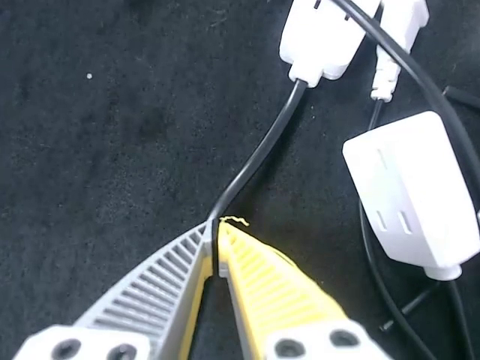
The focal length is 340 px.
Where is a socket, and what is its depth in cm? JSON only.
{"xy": [413, 191], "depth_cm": 10.3}
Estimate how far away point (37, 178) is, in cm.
14.3
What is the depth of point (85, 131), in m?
0.145
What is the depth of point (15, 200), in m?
0.142
